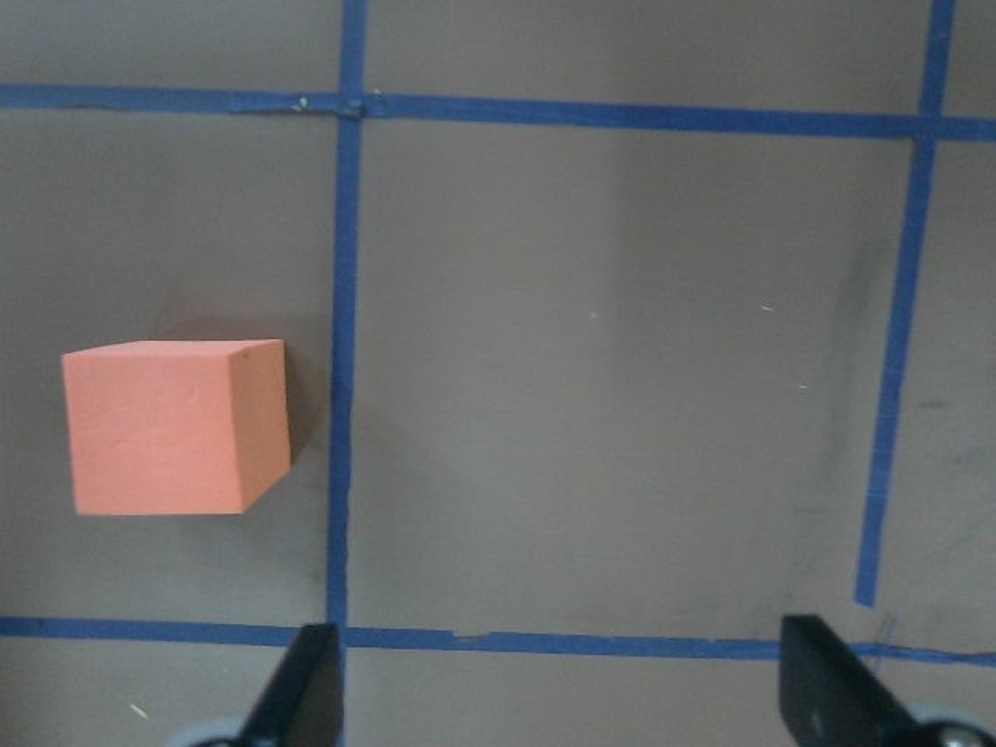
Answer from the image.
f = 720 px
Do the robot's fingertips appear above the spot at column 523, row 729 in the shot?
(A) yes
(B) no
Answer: A
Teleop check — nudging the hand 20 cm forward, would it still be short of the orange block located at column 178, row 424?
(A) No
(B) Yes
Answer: A
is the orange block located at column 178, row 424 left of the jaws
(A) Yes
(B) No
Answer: A
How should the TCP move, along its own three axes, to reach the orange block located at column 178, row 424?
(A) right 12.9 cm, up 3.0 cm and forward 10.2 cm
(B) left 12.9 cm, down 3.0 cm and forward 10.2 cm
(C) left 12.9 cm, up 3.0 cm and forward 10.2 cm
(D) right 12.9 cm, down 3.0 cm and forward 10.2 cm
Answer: C
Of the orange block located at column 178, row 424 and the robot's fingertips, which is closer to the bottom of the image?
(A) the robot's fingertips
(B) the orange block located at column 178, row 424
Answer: A
